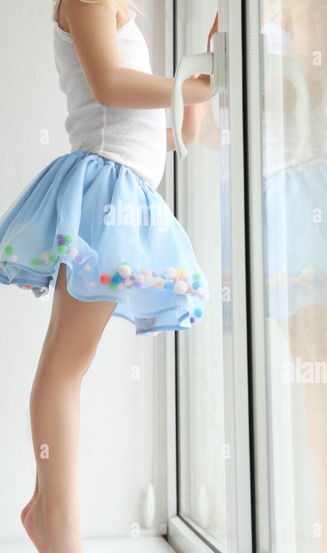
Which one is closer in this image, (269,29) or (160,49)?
(269,29)

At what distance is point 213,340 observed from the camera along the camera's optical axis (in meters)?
1.20

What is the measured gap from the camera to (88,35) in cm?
94

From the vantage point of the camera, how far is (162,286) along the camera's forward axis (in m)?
0.90

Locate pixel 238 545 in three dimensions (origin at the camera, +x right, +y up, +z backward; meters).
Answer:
(0.08, -0.30, -0.84)

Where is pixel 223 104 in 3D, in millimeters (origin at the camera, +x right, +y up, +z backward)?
(76, 218, -920)

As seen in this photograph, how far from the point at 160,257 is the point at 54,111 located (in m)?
0.60

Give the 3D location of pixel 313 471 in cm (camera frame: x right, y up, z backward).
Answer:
(15, -20, -75)

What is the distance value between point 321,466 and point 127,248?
1.11ft

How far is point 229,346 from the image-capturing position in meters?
0.87

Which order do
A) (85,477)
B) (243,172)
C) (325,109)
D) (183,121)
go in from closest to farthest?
(325,109)
(243,172)
(183,121)
(85,477)

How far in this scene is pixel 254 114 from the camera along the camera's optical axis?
2.85 ft

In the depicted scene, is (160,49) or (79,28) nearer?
(79,28)

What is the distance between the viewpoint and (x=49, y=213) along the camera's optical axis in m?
0.93

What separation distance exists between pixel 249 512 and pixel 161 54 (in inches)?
36.8

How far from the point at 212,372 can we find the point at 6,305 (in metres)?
0.42

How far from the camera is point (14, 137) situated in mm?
1381

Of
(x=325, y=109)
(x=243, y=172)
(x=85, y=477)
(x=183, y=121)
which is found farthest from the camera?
(x=85, y=477)

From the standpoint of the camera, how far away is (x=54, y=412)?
94 centimetres

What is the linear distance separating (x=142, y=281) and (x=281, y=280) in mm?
172

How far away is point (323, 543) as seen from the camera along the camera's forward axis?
72cm

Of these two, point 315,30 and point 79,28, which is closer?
point 315,30

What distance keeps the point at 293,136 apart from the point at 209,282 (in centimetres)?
48
